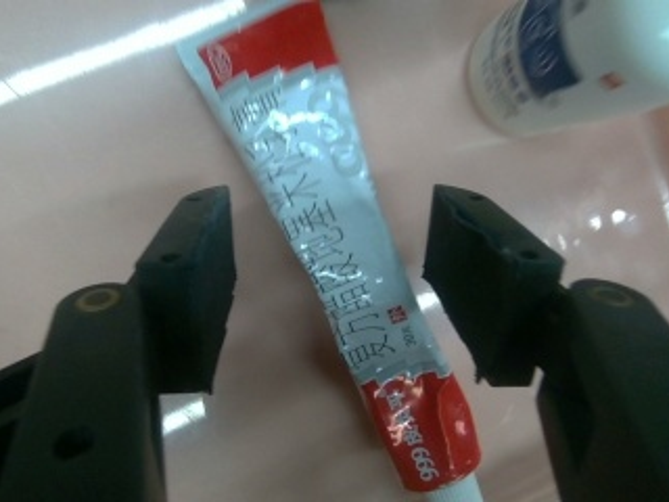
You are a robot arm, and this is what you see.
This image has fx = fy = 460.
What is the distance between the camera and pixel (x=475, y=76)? 0.109 meters
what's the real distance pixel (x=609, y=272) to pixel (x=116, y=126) 0.134 meters
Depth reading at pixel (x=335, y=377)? 0.121 meters
